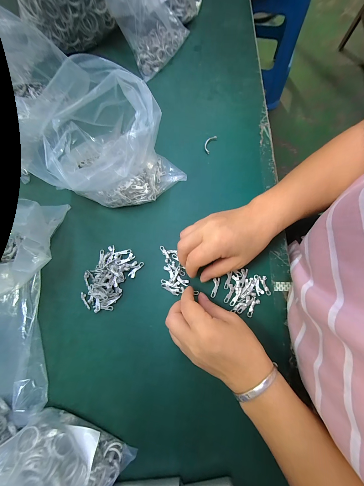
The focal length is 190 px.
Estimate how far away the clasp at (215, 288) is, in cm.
27.3
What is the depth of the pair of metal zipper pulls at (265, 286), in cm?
27.0
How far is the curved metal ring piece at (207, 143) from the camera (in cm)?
33.0
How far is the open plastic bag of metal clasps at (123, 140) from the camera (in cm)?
26.3
